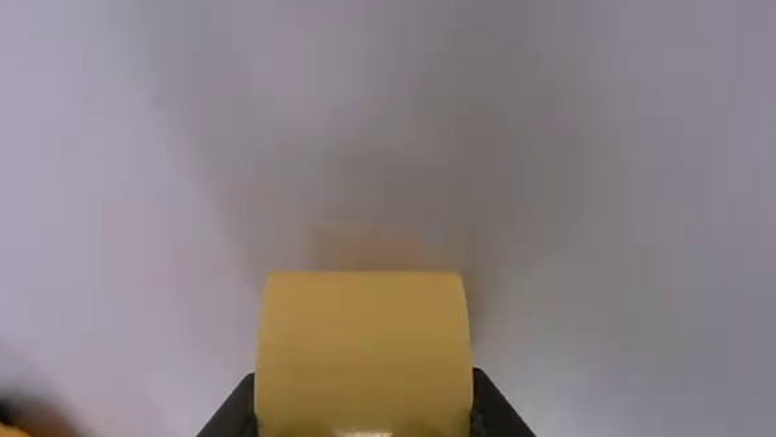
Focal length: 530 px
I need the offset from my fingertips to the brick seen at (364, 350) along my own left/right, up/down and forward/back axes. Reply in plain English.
Approximately 0.0 cm to the left, 2.0 cm up and 1.0 cm back.
